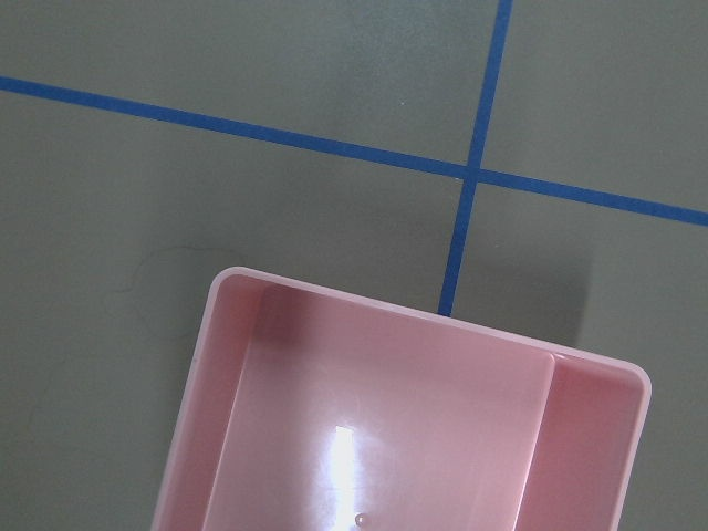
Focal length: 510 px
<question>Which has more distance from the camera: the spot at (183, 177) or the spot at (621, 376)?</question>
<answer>The spot at (183, 177).</answer>
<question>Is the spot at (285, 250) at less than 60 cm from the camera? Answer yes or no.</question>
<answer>Yes.</answer>
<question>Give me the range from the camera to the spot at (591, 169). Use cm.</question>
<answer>37.9 cm.</answer>
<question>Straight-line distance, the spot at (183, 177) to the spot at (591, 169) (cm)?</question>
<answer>30.2 cm.</answer>
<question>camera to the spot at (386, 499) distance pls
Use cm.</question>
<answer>37.6 cm.</answer>
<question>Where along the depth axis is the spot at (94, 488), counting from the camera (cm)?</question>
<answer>37.9 cm.</answer>
